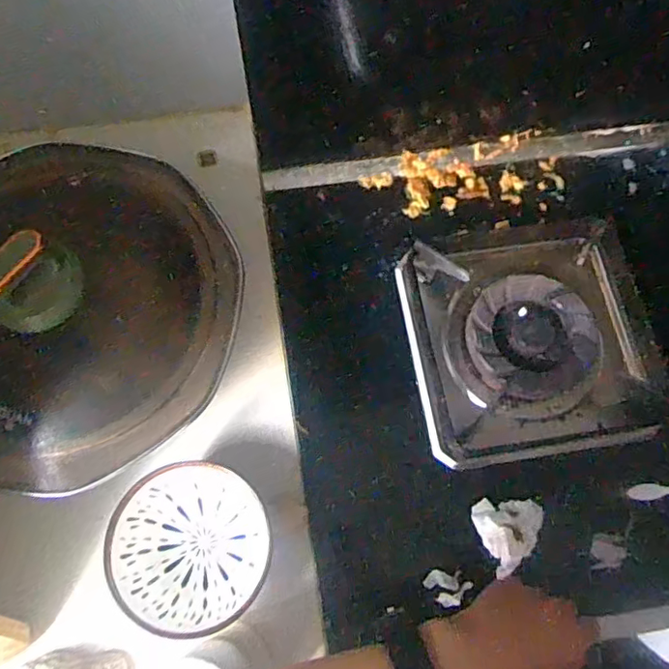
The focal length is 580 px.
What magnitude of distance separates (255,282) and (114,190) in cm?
15.8

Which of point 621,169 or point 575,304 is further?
point 621,169

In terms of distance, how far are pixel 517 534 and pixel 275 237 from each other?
0.36 metres

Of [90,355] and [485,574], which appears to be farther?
[485,574]

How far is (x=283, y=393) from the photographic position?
55.1cm

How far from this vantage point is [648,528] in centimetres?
51.2

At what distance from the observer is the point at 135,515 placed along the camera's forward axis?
471 millimetres

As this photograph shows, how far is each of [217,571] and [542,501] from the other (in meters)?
0.29

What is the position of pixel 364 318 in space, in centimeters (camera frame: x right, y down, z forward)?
(3.1, -1.6, 58.4)

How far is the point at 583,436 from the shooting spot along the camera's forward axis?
0.54 m

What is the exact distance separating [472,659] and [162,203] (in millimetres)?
411

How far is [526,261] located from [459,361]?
0.13 m

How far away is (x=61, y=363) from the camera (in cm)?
42.3

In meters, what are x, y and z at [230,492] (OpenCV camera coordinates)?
(-0.089, 0.136, 0.497)

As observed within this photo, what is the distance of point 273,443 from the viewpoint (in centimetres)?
52.6

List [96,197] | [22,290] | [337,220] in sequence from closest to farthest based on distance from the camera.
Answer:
[22,290] < [96,197] < [337,220]

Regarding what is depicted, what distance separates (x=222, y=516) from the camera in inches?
19.49

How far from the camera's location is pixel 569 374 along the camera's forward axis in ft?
1.80

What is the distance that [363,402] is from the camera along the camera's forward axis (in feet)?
1.82

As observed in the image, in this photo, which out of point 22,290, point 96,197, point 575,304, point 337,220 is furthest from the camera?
point 337,220

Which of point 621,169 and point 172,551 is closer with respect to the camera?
point 172,551

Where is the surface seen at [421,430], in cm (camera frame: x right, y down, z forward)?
(8.2, 9.0, 54.2)

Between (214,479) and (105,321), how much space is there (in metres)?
0.16
